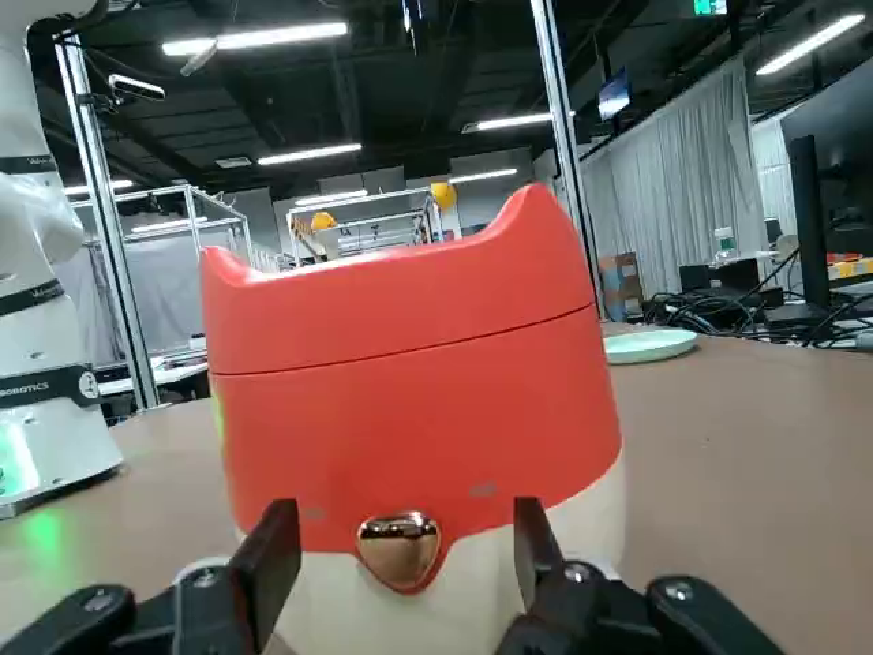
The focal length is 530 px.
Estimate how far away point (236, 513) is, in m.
0.201
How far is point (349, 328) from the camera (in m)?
0.163
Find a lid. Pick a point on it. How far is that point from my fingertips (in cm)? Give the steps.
Where the fingertips would meet: at (409, 515), depth ≈ 15.6 cm
Lid: at (513, 276), depth ≈ 17.0 cm
Forward = object depth − fingertip depth = 17.0 − 15.6 = 1.4 cm
Right of the fingertips ≈ 3.3 cm
Down from the fingertips ≈ -7.2 cm
Total distance = √(forward² + right² + down²) = √(1.4² + 3.3² + (-7.2)²) = 8.0 cm
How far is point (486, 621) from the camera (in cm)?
17.1
